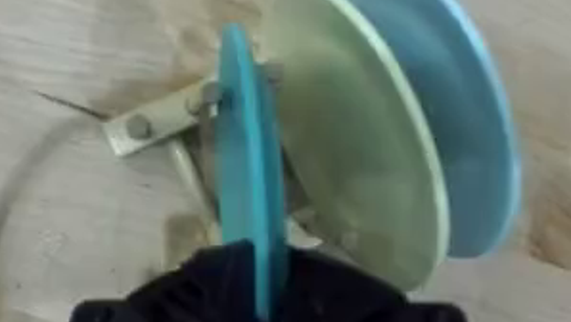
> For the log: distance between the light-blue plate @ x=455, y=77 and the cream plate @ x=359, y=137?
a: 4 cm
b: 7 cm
a
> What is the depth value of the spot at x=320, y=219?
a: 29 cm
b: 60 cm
a
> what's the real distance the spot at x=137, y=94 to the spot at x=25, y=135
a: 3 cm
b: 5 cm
b
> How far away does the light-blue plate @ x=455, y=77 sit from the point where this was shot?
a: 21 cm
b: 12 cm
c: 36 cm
a
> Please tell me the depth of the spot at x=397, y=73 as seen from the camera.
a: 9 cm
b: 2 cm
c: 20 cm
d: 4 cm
c
